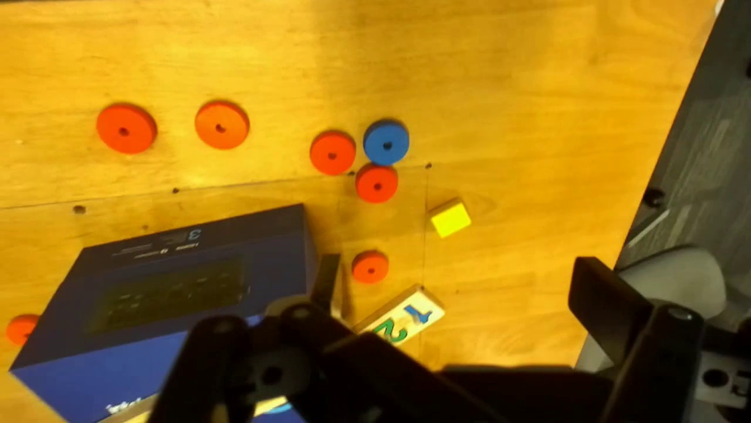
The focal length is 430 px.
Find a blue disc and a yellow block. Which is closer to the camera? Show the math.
Blue disc: at (386, 143), depth ≈ 35.5 cm
Yellow block: at (450, 218), depth ≈ 40.3 cm
Comparison: 35.5 < 40.3
Closer to the camera: blue disc
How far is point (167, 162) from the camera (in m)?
0.338
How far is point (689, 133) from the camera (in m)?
1.407
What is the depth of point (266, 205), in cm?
37.5
